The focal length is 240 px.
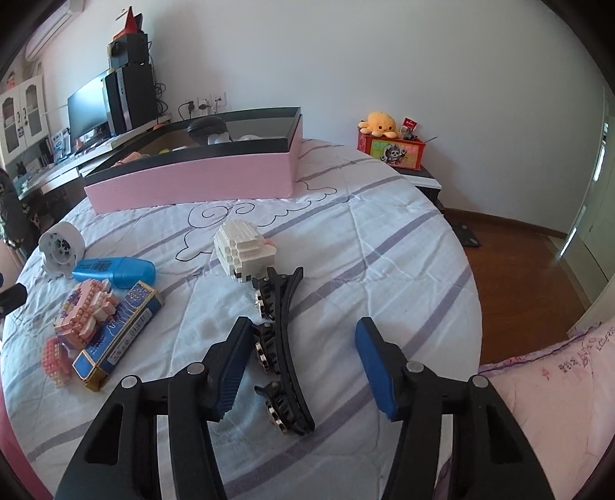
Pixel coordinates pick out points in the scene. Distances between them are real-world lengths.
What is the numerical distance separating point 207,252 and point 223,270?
0.086ft

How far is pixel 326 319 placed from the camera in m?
0.123

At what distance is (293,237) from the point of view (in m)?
0.175

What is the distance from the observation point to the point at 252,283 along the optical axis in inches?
5.30

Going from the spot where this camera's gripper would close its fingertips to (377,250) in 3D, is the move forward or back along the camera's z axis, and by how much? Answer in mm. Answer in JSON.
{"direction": "forward", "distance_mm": 33}

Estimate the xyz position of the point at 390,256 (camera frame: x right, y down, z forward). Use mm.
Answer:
(61, -5, 157)

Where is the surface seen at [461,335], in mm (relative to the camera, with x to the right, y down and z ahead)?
(92, 41, 110)

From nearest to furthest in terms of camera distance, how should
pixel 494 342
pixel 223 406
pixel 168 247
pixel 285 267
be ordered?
1. pixel 223 406
2. pixel 285 267
3. pixel 168 247
4. pixel 494 342

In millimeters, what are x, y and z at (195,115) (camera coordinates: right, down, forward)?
(-621, -857, 1077)

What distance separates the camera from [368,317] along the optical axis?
11.3cm

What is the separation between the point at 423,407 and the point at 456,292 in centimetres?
10.5

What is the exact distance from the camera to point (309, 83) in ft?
3.208

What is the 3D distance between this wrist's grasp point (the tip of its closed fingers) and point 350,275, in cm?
4.4

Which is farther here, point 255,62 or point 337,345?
point 255,62

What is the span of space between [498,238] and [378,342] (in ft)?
6.353

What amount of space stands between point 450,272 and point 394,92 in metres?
1.305

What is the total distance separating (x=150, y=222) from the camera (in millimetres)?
203

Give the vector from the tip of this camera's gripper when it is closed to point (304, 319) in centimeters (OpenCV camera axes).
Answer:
(0.0, -0.7, -0.6)

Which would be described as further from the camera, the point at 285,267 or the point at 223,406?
the point at 285,267

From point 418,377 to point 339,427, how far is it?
0.041 metres

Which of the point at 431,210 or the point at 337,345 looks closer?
the point at 337,345

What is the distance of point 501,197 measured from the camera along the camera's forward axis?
1.311 metres

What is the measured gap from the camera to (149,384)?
65mm

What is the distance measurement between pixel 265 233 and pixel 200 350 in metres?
0.101

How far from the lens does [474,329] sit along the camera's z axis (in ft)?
0.371

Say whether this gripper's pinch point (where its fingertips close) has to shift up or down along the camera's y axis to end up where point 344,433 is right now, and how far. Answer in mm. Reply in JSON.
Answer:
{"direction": "down", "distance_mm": 35}

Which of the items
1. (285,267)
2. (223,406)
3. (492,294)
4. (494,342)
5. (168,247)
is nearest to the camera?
(223,406)
